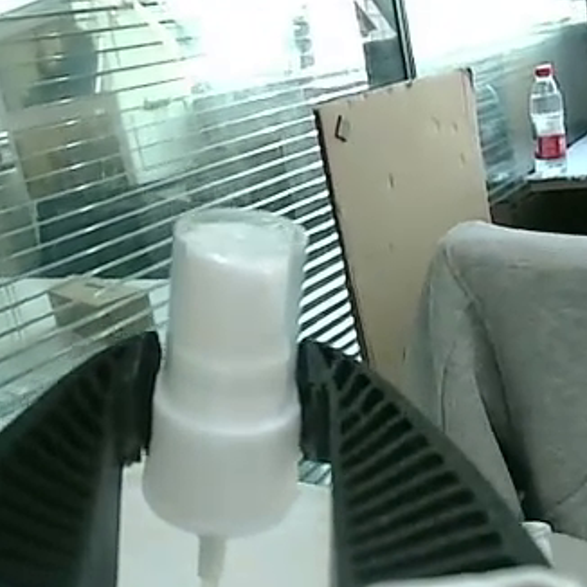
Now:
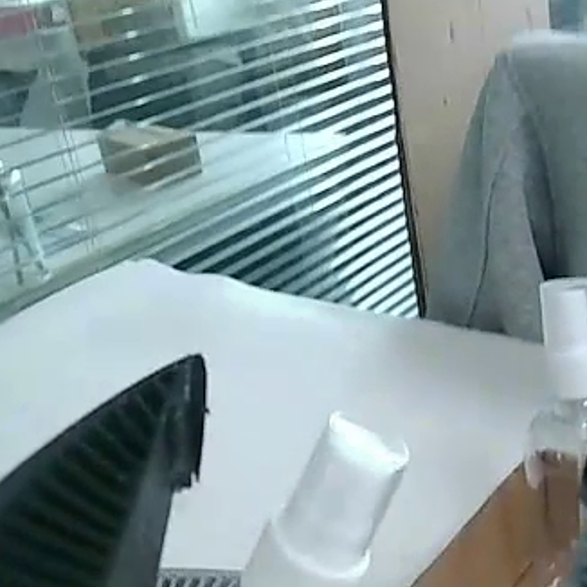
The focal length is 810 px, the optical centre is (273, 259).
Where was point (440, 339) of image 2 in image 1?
hidden
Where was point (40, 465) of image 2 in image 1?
on the gripper
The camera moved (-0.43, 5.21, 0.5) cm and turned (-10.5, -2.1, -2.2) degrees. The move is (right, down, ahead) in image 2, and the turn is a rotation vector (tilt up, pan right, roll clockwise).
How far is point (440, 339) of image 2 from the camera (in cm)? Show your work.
Match in image 1: hidden, so can't triangulate
Depth by eye ≈ 58.7 cm
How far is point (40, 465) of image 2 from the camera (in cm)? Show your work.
Match in image 1: it moves with the camera, so can't triangulate
Depth by eye ≈ 10.0 cm
